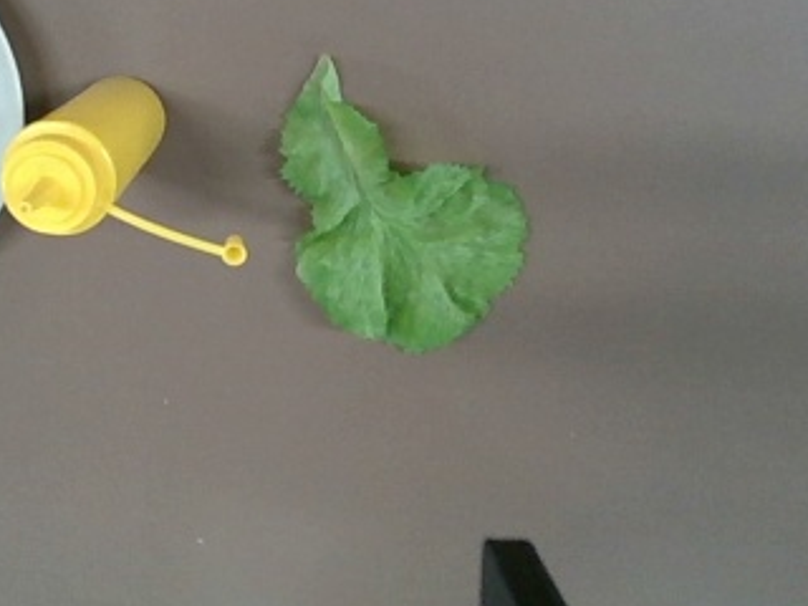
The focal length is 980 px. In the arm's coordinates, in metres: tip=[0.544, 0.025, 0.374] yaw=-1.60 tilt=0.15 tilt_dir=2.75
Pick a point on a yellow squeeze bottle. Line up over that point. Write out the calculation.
Yellow squeeze bottle: pixel (74, 162)
Spot straight below the gripper: (277, 143)
Error right in the image ≈ -0.075 m
Error up in the image ≈ 0.020 m
Image right, in the arm's axes = (cos(yaw), sin(yaw)) = (cos(-1.60), sin(-1.60)) = (-0.029, -1.000)
Image up, in the arm's axes = (-sin(yaw), cos(yaw)) = (1.000, -0.029)
Move = error right × image right + error up × image up = -0.075 × (-0.029, -1.000) + 0.020 × (1.000, -0.029) = (0.022, 0.074) m
Target = tip + move = (0.544, 0.025) + (0.022, 0.074) = (0.566, 0.099) m
Length of the move = √(0.022² + 0.074²) = 0.077 m
Already lined up (within 0.02 m)? 0.077 ≥ 0.02, so no
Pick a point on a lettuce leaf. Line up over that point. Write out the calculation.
Lettuce leaf: pixel (405, 258)
Spot straight below the gripper: (277, 143)
Error right in the image ≈ 0.068 m
Error up in the image ≈ -0.063 m
Image right, in the arm's axes = (cos(yaw), sin(yaw)) = (cos(-1.60), sin(-1.60)) = (-0.029, -1.000)
Image up, in the arm's axes = (-sin(yaw), cos(yaw)) = (1.000, -0.029)
Move = error right × image right + error up × image up = 0.068 × (-0.029, -1.000) + (-0.063) × (1.000, -0.029) = (-0.065, -0.066) m
Target = tip + move = (0.544, 0.025) + (-0.065, -0.066) = (0.479, -0.041) m
Length of the move = √((-0.065)² + (-0.066)²) = 0.093 m
Already lined up (within 0.02 m)? 0.093 ≥ 0.02, so no
